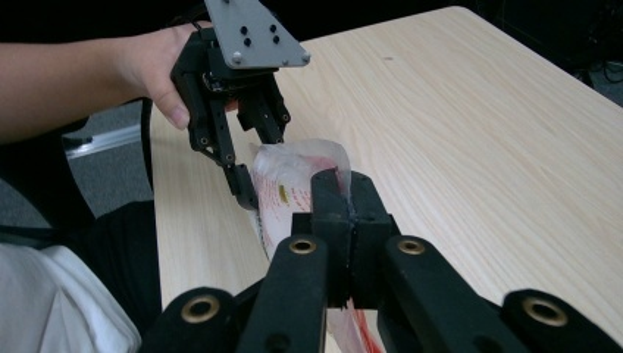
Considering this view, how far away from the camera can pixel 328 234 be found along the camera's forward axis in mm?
81

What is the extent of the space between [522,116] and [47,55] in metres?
0.54

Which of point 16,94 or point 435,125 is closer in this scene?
point 16,94

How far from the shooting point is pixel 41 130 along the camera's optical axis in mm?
342

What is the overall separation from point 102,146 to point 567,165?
144.4cm

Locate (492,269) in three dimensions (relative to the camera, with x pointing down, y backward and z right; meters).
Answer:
(0.087, -0.295, 0.169)

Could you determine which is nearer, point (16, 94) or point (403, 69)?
point (16, 94)

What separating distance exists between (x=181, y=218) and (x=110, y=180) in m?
1.02

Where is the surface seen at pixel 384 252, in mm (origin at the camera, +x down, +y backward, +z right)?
(17, -73, 17)

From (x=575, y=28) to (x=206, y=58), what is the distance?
1578mm

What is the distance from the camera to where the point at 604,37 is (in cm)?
133.7

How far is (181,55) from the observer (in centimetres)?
22.4

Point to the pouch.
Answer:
[294,183]

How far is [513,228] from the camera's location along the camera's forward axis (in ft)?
1.05

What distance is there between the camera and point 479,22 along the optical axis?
0.57 meters

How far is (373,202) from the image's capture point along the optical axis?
0.292ft

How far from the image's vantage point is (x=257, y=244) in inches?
12.78
